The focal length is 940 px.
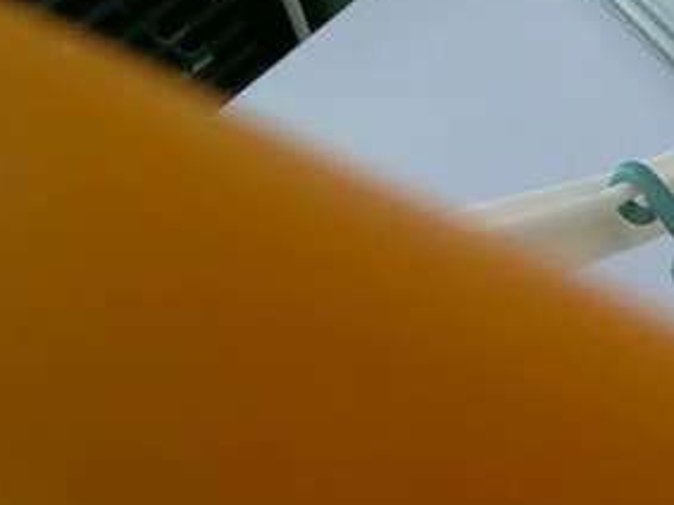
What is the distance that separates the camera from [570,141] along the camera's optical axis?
3.026 feet

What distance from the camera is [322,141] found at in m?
0.967

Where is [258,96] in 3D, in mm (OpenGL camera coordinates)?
(-77, 158, -992)

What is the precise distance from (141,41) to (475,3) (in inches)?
77.42

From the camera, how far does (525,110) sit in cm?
93.9

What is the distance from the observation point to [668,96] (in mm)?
916

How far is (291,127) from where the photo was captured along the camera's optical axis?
977mm

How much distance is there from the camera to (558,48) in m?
0.949

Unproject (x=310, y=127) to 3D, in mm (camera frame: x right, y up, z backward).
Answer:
(-24, 126, -973)

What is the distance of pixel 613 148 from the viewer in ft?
2.996

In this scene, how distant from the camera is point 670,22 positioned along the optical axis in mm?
916

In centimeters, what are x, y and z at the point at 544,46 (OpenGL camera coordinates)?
(21.3, 21.1, -95.2)

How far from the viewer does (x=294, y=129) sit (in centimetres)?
97.6
